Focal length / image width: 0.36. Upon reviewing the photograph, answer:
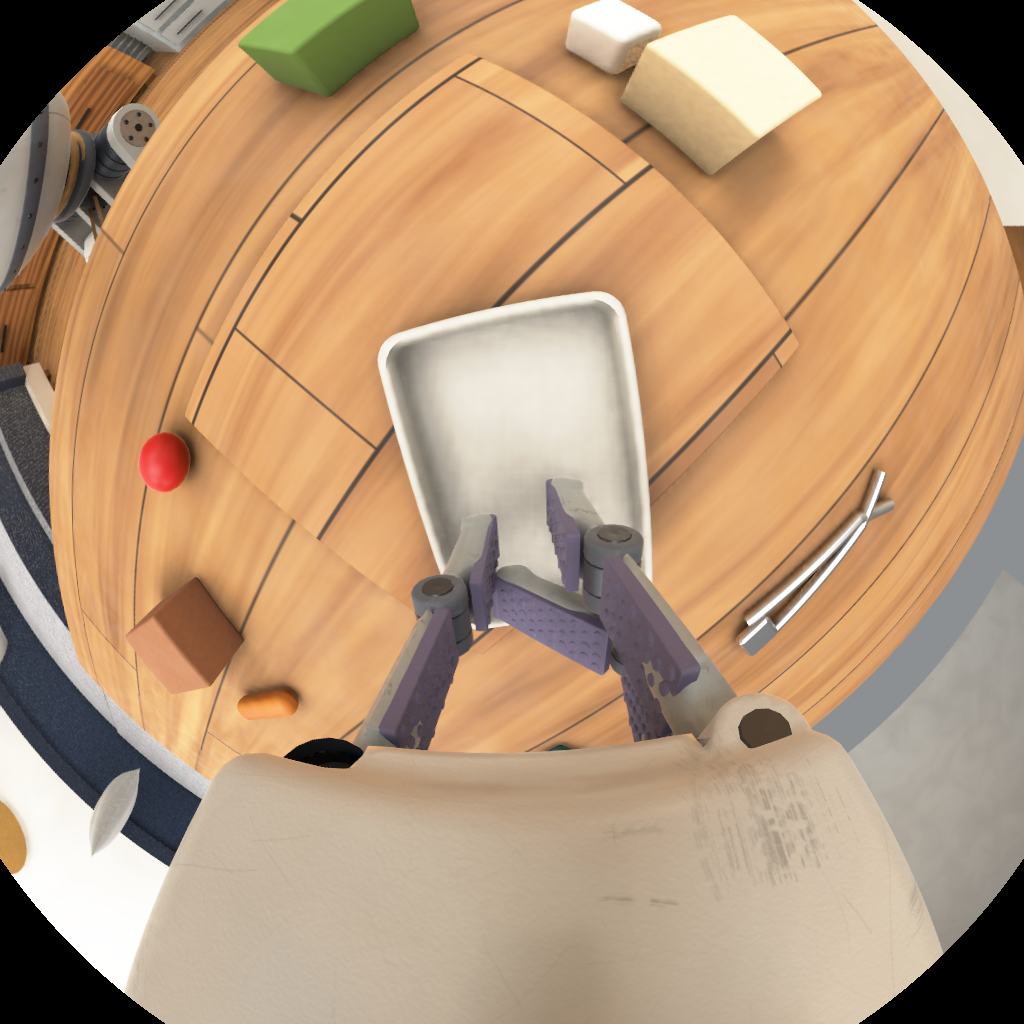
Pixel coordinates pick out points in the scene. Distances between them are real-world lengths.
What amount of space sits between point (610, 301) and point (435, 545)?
0.373 ft

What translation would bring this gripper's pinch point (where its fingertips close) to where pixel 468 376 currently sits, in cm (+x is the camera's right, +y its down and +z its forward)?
(-2.1, -6.8, 1.0)

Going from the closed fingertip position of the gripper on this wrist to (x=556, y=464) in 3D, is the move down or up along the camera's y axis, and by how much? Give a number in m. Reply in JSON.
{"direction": "up", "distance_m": 0.035}

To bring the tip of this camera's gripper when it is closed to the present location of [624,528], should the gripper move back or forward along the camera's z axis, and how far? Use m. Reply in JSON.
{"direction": "back", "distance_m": 0.039}

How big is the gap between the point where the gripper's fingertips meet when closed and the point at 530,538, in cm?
3.7

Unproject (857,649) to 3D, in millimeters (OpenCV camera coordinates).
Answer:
(344, 137, 239)

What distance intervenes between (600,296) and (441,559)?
4.63 inches

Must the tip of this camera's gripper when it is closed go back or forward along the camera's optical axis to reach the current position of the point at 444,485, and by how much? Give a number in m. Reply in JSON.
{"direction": "forward", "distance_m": 0.027}

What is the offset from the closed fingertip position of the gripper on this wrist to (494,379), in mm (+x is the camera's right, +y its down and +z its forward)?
(-11, -67, 10)

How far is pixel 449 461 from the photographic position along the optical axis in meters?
0.153

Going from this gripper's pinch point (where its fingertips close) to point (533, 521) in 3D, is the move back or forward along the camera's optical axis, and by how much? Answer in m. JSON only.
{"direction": "forward", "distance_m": 0.034}

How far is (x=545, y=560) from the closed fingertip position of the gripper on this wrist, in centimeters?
4.4

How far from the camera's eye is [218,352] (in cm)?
13.2

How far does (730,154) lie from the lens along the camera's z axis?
3.41 inches

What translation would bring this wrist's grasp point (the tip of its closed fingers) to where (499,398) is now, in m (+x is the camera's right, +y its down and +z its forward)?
(-0.009, -0.060, 0.013)

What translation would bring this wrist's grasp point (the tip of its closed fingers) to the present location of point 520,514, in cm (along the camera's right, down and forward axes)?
(0.0, -1.4, 3.2)

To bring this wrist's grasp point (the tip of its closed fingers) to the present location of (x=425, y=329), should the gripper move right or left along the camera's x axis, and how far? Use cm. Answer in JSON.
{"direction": "left", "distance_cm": 3.4}

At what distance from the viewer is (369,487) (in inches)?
6.34

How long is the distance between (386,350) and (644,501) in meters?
0.112

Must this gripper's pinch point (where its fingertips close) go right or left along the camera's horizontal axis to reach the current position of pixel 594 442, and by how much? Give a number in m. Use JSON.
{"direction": "right", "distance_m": 0.030}
